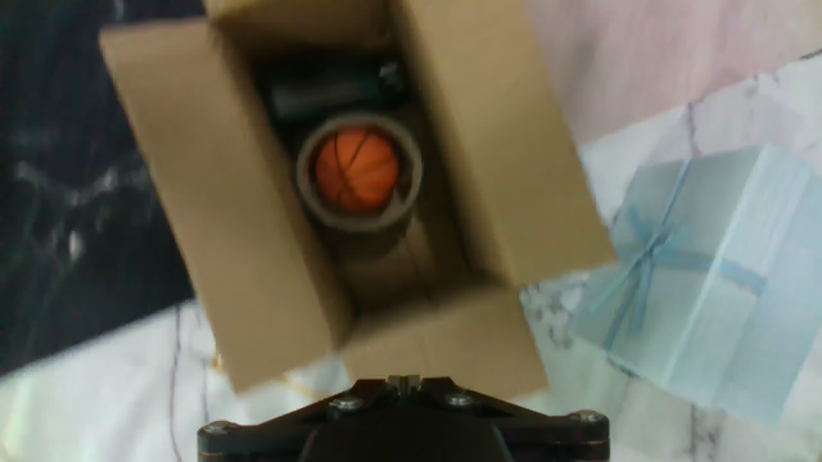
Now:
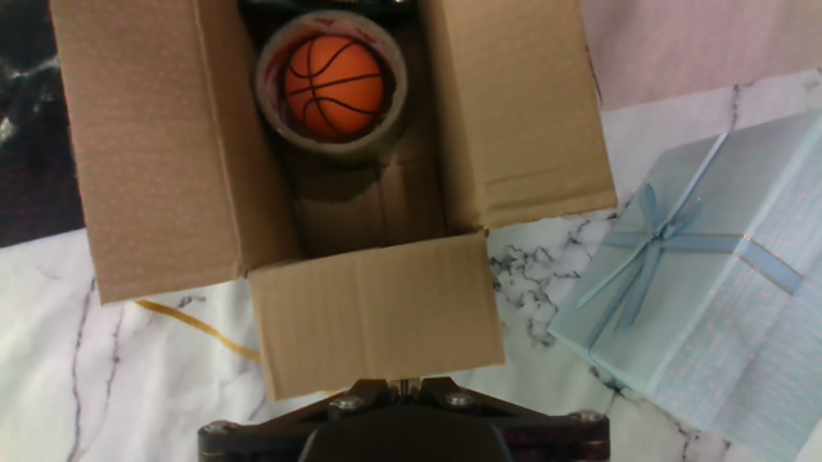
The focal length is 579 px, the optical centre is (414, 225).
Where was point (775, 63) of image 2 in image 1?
[720, 78]
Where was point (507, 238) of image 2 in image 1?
hidden
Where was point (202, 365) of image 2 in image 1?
hidden
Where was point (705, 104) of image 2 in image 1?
[666, 123]
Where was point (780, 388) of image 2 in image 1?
[758, 361]
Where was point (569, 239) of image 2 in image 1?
hidden
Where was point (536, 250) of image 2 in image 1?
hidden
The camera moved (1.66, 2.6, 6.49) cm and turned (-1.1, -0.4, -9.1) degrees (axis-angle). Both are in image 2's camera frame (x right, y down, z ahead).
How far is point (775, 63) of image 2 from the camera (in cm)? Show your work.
Match in image 1: (720, 78)
Lens distortion: small
With the camera's turn undone = (720, 78) rotated by (1.1, 0.4, 9.1) degrees = (747, 117)
Parallax in y = 117 - 63 = 54 px
Pixels from centre = 117 - 225 = -108 px
Depth = (focal length · move down - pixels from centre · move ahead) / parallax = (579 · 2.6 - (-108) · 6.49) / 54 = (1505.4 - (-700.92)) / 54 = 2206.32 / 54 = 40.9 cm
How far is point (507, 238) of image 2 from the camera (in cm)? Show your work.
Match in image 1: hidden, so can't triangulate
Depth ≈ 40.1 cm
